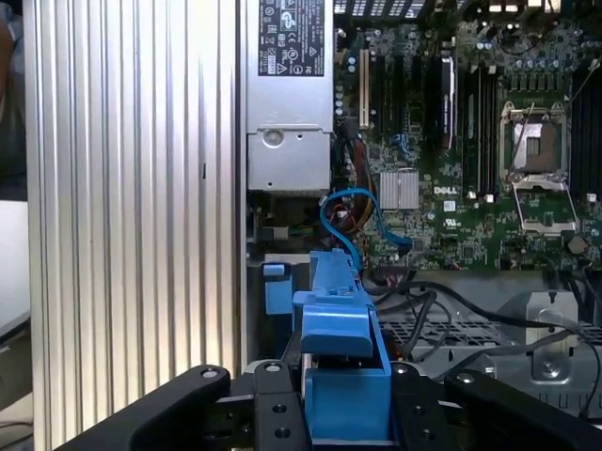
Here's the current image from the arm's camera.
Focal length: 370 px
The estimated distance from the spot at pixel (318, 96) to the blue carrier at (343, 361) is 219 mm.
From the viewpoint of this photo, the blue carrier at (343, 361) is 114 mm away.
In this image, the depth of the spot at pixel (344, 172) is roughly 411 mm.
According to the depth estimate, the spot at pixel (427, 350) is 354 mm from the camera.
